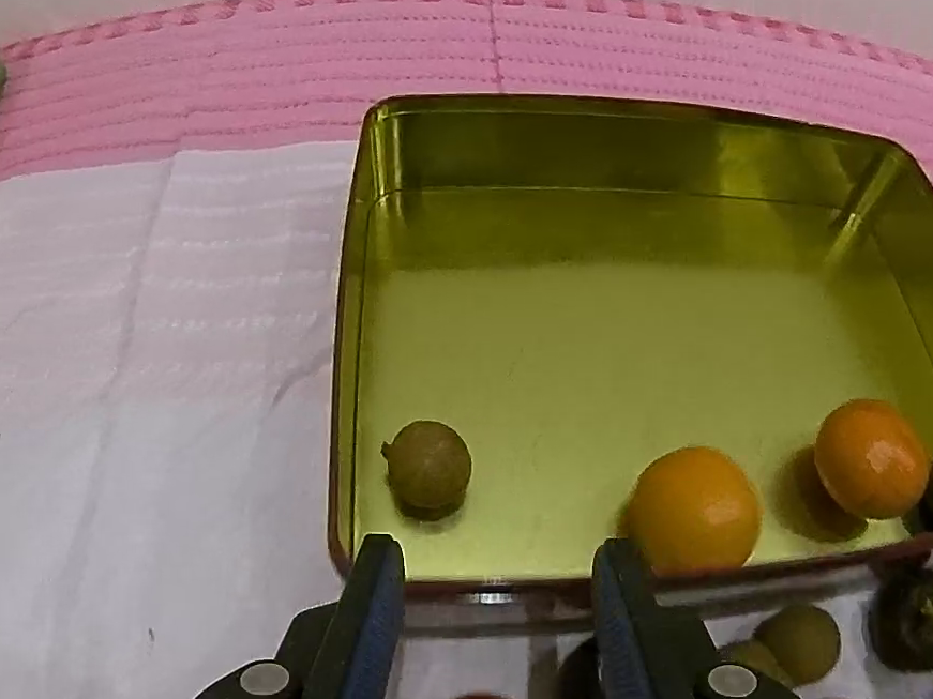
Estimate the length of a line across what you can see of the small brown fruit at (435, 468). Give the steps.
True span ≈ 2.5 cm
Edges: (387, 478), (471, 462)
Span in pixels = √((471 − 387)² + (478 − 462)²) = 86 px
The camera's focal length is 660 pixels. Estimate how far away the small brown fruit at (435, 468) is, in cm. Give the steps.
Depth = focal length × true span ÷ span in pixels = 660 × 2.5 ÷ 86 = 19.2 cm
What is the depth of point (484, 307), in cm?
24.0
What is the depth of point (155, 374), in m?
0.22
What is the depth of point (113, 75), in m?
0.31
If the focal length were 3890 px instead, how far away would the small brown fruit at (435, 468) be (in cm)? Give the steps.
Depth = focal length × true span ÷ span in pixels = 3890 × 2.5 ÷ 86 = 113.1 cm
